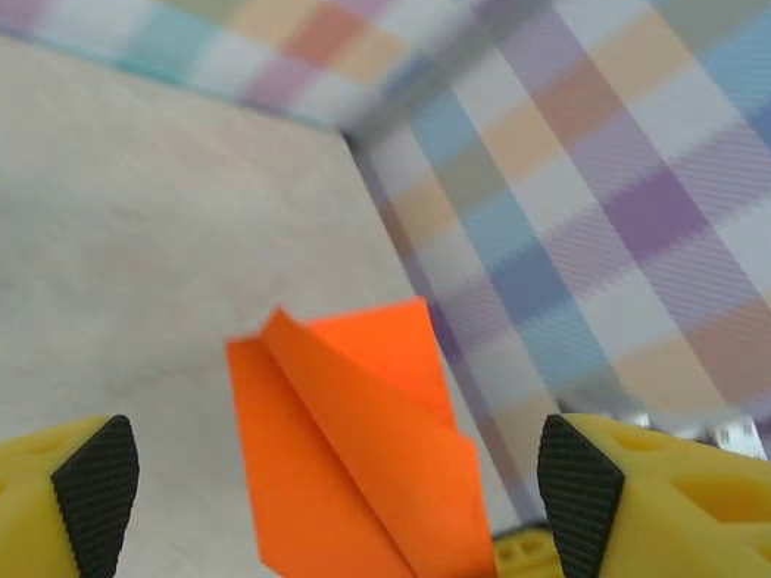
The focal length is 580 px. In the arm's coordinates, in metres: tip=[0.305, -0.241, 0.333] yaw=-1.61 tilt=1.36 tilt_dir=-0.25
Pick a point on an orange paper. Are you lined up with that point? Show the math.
Orange paper: at (356, 446)
Going straight down, the gripper lands: below the picture
Offset right in the picture ~ 0.097 m
Offset up in the picture ~ 0.064 m
Picture right, in the arm's axes = (cos(yaw), sin(yaw)) = (cos(-1.61), sin(-1.61)) = (-0.039, -0.999)
Picture up, in the arm's axes = (-sin(yaw), cos(yaw)) = (0.999, -0.039)
Move = offset right * picture right + offset up * picture up = 0.097 * (-0.039, -0.999) + 0.064 * (0.999, -0.039) = (0.060, -0.099) m
Goal = tip + move = (0.305, -0.241) + (0.060, -0.099) = (0.365, -0.340) m
Distance to move = sqrt(0.060**2 + (-0.099)**2) = 0.116 m
Lined up (within 0.02 m)? 0.116 >= 0.02, so no
